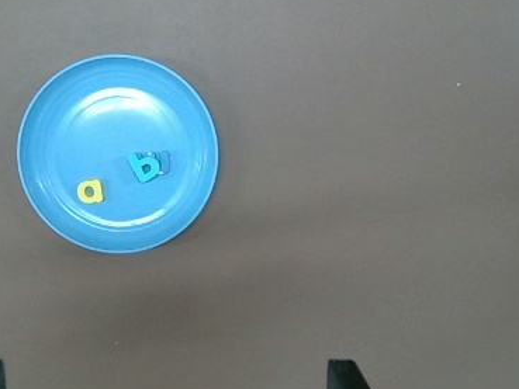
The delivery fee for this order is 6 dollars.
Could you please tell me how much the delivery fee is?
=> The delivery fee is 6 dollars.
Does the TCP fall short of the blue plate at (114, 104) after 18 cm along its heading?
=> Yes.
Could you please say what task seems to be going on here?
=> It looks like a gripper may be picking up small letter-shaped pieces or placing them on a dish, though no motion is visible.
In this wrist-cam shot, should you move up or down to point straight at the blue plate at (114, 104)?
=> Up.
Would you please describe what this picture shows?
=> The picture shows a round blue plate holding a few small colorful letter-shaped pieces, including a yellow one and a teal one, on a plain grayish-brown surface.
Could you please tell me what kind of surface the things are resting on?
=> They are resting on a plain, flat, grayish-brown surface.
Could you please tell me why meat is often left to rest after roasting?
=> Resting helps the meat hold on to its juices when it is sliced.
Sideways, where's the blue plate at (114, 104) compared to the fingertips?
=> 7.9 cm left.
